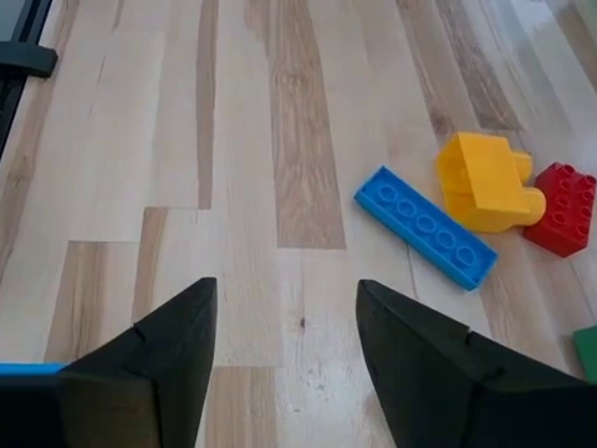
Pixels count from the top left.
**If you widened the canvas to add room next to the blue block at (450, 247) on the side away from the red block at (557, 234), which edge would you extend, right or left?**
left

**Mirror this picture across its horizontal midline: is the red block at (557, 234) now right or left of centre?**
right

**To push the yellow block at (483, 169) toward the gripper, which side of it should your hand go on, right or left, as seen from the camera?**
right

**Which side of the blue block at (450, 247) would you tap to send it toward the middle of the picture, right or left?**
right

